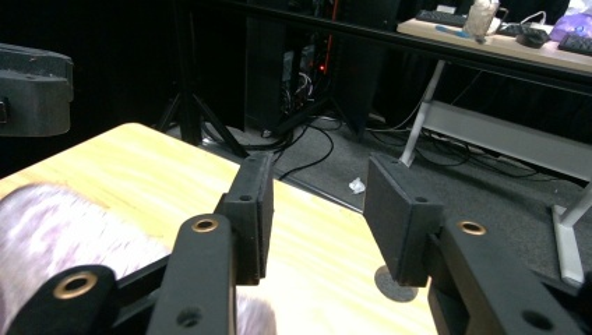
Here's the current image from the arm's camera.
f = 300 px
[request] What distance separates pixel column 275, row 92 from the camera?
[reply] 153.1 cm
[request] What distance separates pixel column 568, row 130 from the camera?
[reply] 148.9 cm
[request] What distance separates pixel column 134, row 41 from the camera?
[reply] 123.6 cm
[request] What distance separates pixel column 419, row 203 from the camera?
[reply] 7.0 cm
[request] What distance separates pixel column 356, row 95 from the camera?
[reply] 162.8 cm
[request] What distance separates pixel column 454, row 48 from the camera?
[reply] 82.0 cm
